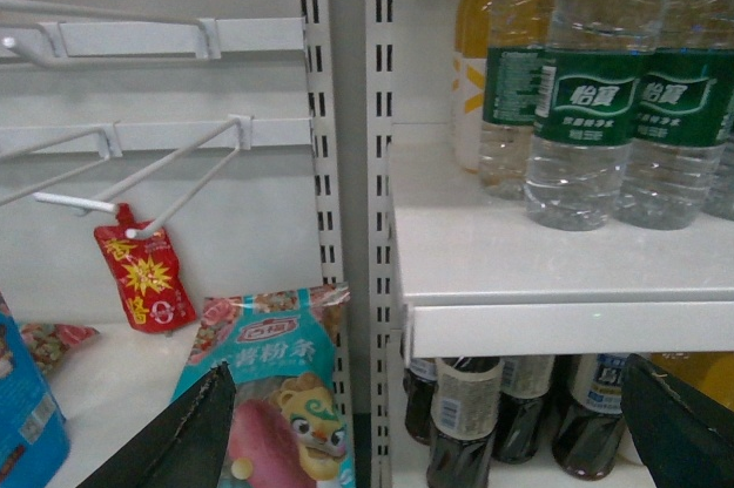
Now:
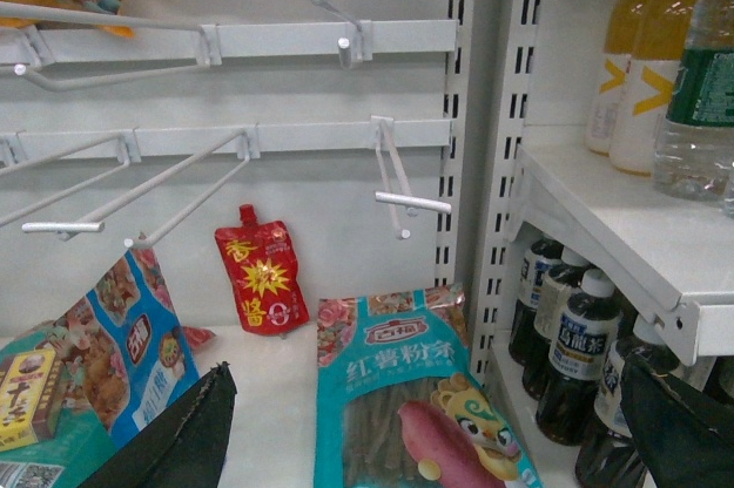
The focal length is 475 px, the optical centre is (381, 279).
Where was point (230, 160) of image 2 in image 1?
[92, 158]
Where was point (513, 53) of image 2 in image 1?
[372, 51]
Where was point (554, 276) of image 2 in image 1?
hidden
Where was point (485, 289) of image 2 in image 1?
[375, 288]
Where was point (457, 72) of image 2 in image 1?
[319, 70]
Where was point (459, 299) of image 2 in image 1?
[344, 298]
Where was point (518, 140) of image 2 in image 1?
[388, 138]
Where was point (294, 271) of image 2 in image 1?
[175, 269]
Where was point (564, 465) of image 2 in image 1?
[420, 464]
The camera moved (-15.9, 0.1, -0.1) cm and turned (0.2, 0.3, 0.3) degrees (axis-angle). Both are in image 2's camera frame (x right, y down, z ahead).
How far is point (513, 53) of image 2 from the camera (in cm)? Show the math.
Same point in image 1: (372, 51)
Lens distortion: small
With the camera's turn undone = (372, 51) rotated by (-0.2, -0.3, -0.3) degrees = (368, 53)
Disparity in x = 368 − 513 = -145 px
Pixels from centre = 368 − 381 = -13 px
Depth = (focal length × move right − pixels from centre × move ahead) / disparity = (475 × (-15.9) − (-13) × (-0.1)) / (-145) = (-7552.5 − 1.3) / (-145) = -7553.8 / (-145) = 52.1 cm
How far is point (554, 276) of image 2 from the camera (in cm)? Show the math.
Same point in image 1: hidden, so can't triangulate
Depth by eye ≈ 53.7 cm
